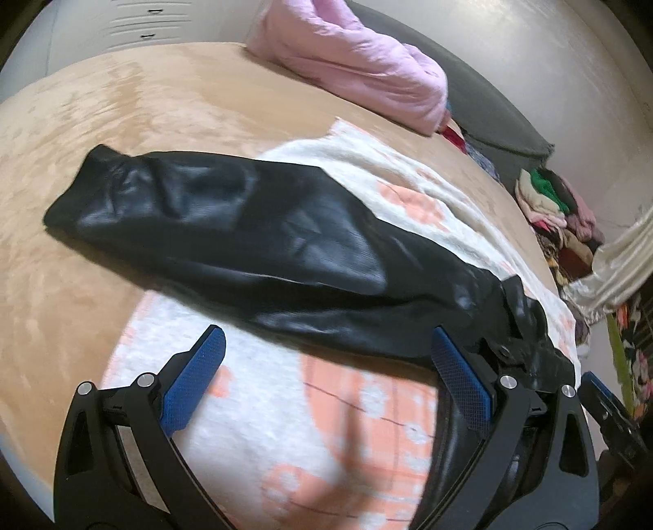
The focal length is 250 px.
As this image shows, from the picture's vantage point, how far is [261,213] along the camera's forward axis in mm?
179

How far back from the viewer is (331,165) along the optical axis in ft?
1.032

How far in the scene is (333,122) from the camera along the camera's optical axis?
456mm

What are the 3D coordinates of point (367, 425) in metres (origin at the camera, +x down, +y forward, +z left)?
(0.113, 0.141, -0.029)

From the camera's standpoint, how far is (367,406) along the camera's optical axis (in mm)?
150

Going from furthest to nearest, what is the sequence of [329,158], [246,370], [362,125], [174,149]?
[362,125], [329,158], [174,149], [246,370]

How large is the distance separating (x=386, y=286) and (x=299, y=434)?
0.397 feet

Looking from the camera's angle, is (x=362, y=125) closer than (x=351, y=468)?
No

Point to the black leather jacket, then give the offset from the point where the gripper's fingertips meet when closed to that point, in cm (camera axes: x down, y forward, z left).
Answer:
(229, 241), offset (-4.7, 2.5, 6.3)

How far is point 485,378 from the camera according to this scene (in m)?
0.065

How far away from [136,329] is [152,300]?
22 millimetres

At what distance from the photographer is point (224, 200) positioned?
174 mm

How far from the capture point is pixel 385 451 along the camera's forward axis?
13.2 centimetres

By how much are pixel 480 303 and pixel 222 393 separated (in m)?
0.281

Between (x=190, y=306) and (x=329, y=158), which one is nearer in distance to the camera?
(x=190, y=306)

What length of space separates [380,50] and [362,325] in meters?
0.816

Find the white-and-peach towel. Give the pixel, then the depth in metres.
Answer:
(285, 427), 0.118 metres

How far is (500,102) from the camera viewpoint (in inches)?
50.59

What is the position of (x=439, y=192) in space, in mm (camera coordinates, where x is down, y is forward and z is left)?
(-125, 418, -211)
